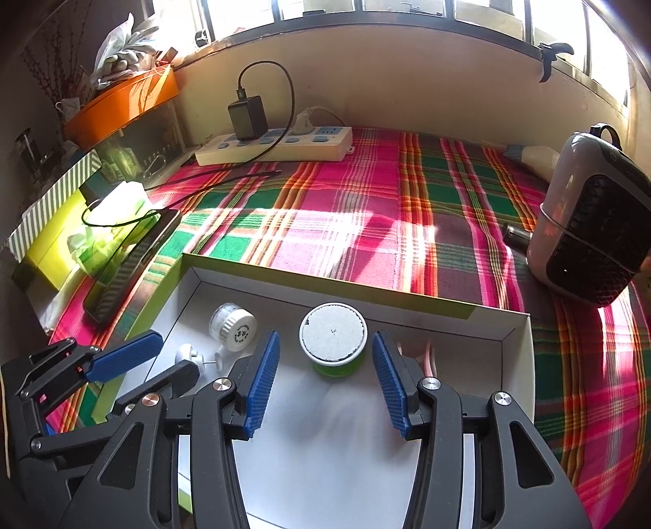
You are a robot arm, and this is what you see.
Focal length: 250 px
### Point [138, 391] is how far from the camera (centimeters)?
Somewhere near 8.4 cm.

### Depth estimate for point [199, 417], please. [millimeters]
59 mm from the camera.

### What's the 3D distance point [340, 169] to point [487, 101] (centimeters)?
That's roughly 27.9 cm.

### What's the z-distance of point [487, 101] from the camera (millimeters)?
259 mm.

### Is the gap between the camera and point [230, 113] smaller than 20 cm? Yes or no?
No.

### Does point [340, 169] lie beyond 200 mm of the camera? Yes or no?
Yes.

